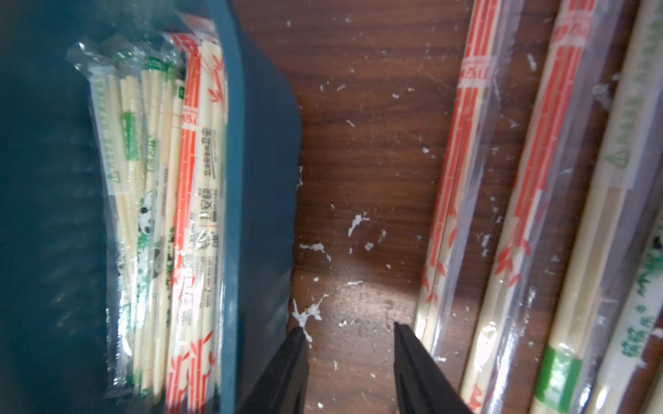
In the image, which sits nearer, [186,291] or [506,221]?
[506,221]

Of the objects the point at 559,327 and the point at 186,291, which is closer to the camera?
the point at 559,327

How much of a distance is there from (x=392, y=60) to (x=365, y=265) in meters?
0.11

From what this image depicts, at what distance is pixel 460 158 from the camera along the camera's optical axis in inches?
4.58

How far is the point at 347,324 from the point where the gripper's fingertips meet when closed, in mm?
50

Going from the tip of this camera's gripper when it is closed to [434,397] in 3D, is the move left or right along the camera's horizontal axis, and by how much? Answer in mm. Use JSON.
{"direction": "right", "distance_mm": 21}

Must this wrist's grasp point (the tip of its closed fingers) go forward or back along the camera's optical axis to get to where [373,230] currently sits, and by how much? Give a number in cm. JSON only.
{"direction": "forward", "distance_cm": 4.0}

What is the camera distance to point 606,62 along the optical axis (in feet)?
0.33

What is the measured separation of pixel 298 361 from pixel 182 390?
5.01 inches

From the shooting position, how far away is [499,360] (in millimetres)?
121

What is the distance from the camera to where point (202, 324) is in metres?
0.14

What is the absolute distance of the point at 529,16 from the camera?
10.8 centimetres

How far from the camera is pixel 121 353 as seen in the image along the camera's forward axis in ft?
0.53

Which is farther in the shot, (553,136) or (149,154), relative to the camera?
(149,154)

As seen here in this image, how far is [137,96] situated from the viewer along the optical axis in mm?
139

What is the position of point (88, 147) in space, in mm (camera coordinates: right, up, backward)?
(-158, 37, -148)

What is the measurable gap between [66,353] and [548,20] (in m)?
0.32

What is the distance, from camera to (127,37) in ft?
0.40

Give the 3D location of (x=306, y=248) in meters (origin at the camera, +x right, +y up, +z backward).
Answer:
(-0.019, -0.023, -0.145)

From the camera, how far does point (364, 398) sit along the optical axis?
143mm

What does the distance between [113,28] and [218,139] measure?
0.07 metres

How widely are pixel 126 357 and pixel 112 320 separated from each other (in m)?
0.03

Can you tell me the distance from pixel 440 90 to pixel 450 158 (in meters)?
0.03

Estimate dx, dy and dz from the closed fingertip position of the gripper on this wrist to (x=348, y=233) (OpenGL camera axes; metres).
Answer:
(0.002, 0.038, -0.044)

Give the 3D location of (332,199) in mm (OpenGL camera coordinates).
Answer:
(-3, 5, -139)
